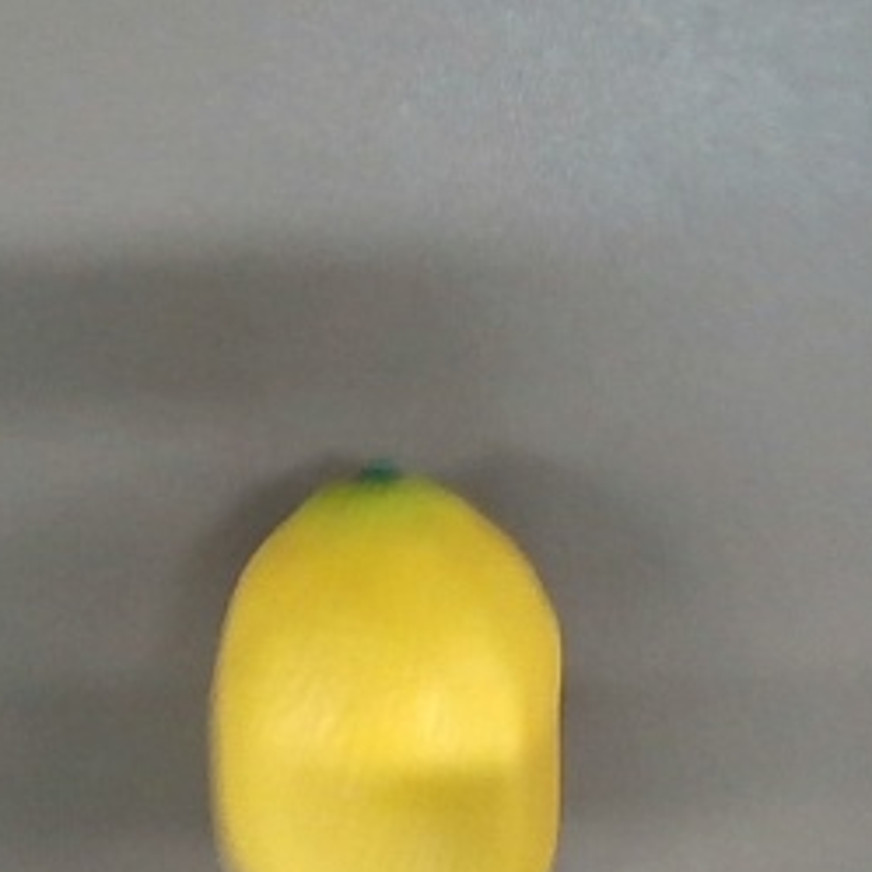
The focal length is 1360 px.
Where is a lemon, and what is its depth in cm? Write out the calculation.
Pixel: (390, 663)
Edge pixels: (215, 721), (558, 721)
Span in the image = 558 - 215 = 343 px
Actual span ≈ 5.6 cm
Distance = focal length · actual span / span in the image = 1360 · 5.6 / 343 = 22.2 cm
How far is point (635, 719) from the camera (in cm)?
26.8
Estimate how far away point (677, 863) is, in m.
0.27
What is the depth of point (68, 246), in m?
0.25
